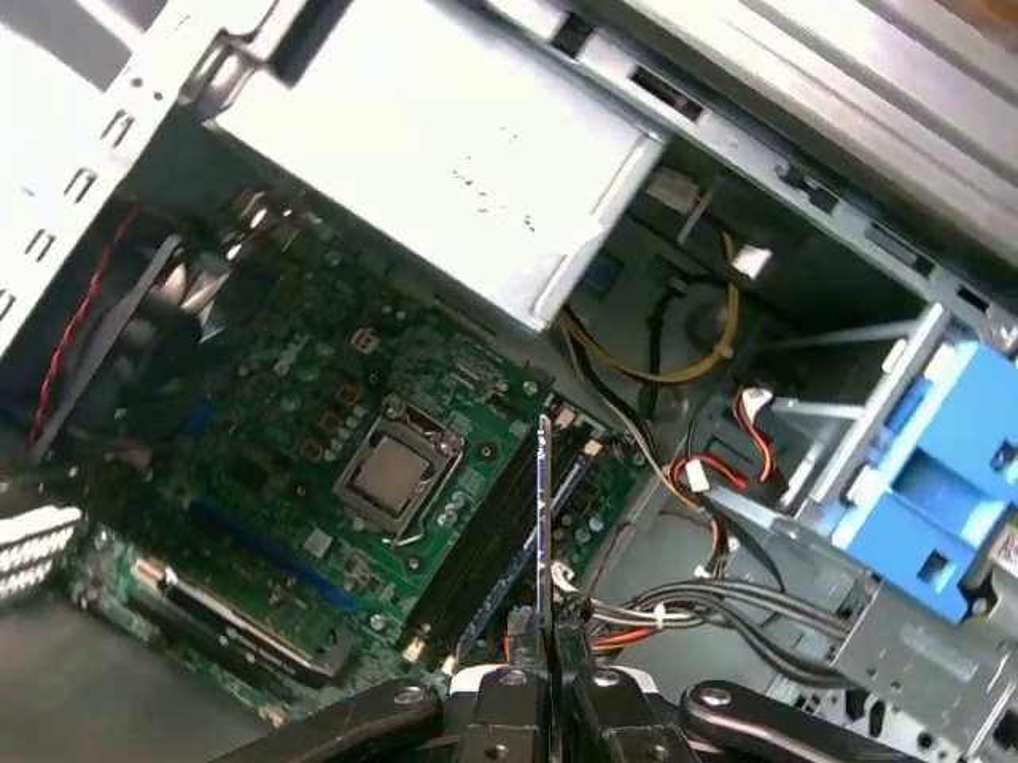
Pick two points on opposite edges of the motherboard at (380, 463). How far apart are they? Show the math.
Actual span ≈ 24.5 cm
Edge pixels: (216, 682), (478, 334)
Span in the image = √((478 - 216)² + (682 - 334)²) = 436 px
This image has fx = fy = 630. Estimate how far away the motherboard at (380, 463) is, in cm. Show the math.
Distance = focal length · actual span / span in the image = 630 · 24.5 / 436 = 35.4 cm
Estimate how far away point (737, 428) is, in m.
0.360
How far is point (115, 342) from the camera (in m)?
0.211
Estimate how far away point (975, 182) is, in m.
0.198
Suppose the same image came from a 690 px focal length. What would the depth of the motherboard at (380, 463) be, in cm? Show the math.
Distance = focal length · actual span / span in the image = 690 · 24.5 / 436 = 38.8 cm
